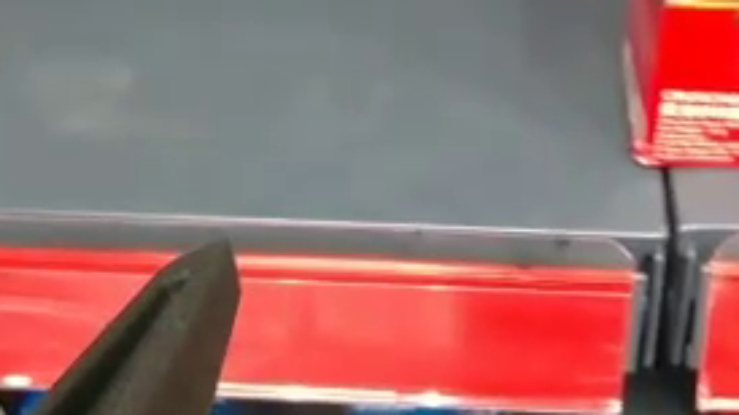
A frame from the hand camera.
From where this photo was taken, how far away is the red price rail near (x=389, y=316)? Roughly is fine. 22 centimetres
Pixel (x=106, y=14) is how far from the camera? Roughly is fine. 31 centimetres
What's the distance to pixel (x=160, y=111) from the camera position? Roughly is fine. 27 centimetres
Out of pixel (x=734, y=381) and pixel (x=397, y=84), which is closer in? Pixel (x=734, y=381)
